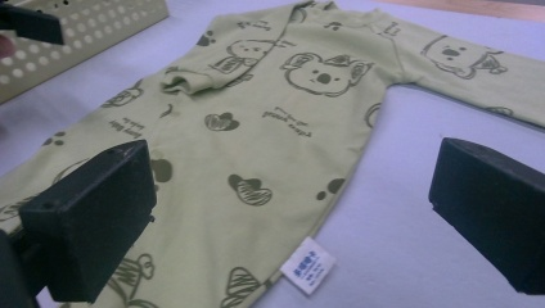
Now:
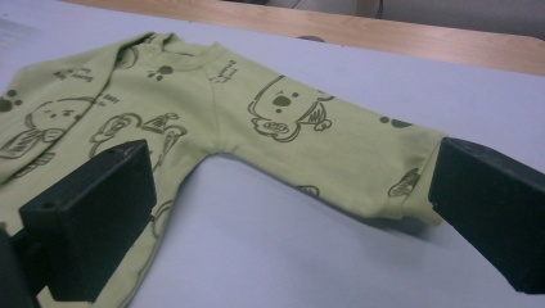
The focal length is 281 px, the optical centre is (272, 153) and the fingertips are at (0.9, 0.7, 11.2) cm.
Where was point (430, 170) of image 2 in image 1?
out of view
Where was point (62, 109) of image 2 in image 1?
[251, 46]
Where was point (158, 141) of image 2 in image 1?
[343, 72]
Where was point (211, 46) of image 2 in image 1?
[372, 11]
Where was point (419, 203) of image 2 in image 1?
out of view
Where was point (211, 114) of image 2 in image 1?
[391, 55]
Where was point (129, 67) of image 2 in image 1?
[300, 22]
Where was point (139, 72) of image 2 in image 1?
[311, 26]
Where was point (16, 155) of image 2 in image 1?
[225, 72]
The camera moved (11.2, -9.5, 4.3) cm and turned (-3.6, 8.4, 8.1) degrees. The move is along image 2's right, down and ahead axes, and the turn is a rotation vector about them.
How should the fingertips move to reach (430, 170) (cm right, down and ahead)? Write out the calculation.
Match in image 1: out of view, so can't triangulate
Depth ≈ 17.7 cm
Right of the camera ≈ 10.1 cm
Down from the camera ≈ 1.1 cm
From the fingertips = (right, down, depth) - fingertips = (10.1, 1.1, 17.7) - (0.9, 0.7, 11.2) = (9.2, 0.4, 6.5) cm
Would the fingertips close on that exact spot? no
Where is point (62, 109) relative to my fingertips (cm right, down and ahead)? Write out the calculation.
Match in image 1: (251, 46)
Lens distortion: small
With the camera's turn undone = (251, 46) rotated by (3.6, -8.4, -8.1) degrees = (191, 29)
Disparity in x = 191 - 62 = 129 px
Pixels from centre = 191 - 272 = -81 px
Depth = (focal length * move right - pixels from centre * move ahead) / disparity = (281 * 11.2 - (-81) * 4.3) / 129 = (3147.2 - (-348.3)) / 129 = 3495.5 / 129 = 27.1 cm
Right of the camera ≈ -20.5 cm
Down from the camera ≈ -4.3 cm
From the fingertips = (right, down, depth) - fingertips = (-20.5, -4.3, 27.1) - (0.9, 0.7, 11.2) = (-21.4, -5.0, 15.9) cm
Would the fingertips close on that exact spot? no
